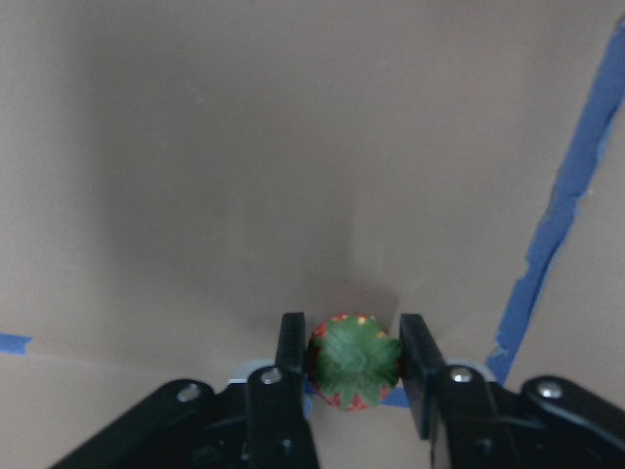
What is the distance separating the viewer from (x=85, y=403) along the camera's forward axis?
0.19 metres

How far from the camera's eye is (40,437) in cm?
20.3

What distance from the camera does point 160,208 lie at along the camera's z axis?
148 millimetres

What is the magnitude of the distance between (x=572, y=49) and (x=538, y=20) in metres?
0.01

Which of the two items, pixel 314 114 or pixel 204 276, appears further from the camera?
pixel 204 276

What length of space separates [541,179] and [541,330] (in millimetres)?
57

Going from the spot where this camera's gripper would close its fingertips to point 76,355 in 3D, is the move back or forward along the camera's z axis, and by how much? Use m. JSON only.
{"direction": "forward", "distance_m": 0.020}

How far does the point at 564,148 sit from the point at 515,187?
1.7 centimetres

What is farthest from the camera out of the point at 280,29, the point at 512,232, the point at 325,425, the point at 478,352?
the point at 325,425

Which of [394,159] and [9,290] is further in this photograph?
[9,290]

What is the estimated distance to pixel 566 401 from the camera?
98mm

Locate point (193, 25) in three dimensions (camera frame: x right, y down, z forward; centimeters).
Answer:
(-3.4, -5.5, 12.2)

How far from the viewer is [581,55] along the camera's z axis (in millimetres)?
120

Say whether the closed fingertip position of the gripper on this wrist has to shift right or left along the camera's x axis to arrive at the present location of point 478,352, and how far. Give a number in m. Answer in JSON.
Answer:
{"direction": "right", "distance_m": 0.046}

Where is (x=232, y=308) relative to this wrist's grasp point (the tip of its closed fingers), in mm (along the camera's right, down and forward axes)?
(-43, -12, 4)

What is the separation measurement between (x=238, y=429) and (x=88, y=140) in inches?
3.98

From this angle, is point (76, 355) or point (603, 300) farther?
point (76, 355)

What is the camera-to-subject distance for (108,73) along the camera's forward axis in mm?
129

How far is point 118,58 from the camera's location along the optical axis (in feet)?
0.42

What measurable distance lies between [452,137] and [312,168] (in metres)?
0.04

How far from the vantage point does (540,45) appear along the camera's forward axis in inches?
4.69

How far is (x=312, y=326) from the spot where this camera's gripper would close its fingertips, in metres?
0.02

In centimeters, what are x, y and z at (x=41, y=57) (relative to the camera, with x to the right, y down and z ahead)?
(-7.9, -5.0, 12.8)

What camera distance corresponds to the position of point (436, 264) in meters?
0.15

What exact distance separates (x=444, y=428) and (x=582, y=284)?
92 mm

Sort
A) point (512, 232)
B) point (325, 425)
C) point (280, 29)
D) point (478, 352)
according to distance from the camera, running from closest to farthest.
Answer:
point (280, 29) < point (512, 232) < point (478, 352) < point (325, 425)

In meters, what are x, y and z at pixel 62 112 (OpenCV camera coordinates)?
(-0.077, -0.036, 0.135)
